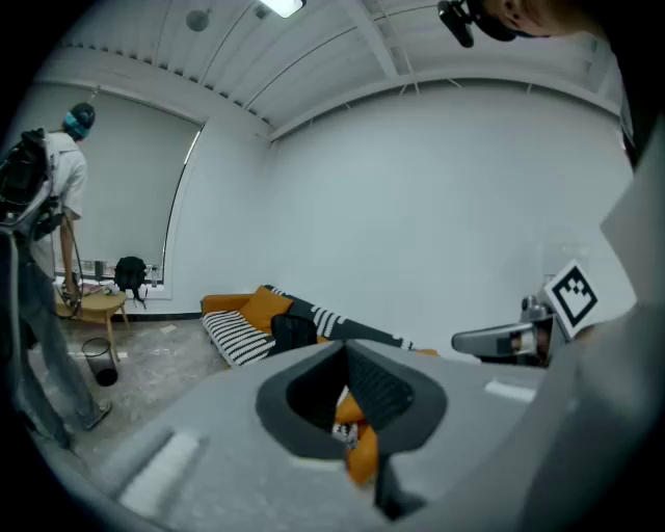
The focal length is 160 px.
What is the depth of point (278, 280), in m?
1.559
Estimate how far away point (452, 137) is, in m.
0.768
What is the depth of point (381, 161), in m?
1.055
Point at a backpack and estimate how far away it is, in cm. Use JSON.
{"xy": [294, 330], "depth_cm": 66.3}
